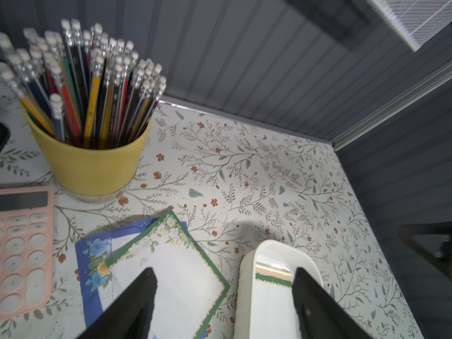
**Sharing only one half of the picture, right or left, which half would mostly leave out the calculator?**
right

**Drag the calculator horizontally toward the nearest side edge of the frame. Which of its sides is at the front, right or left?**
left

